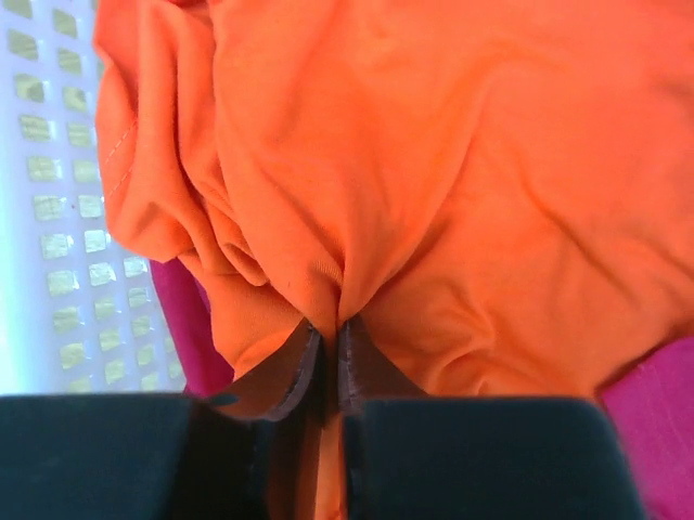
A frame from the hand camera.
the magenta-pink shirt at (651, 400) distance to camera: 15 centimeters
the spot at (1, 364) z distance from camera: 20 centimeters
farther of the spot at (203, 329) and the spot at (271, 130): The spot at (203, 329)
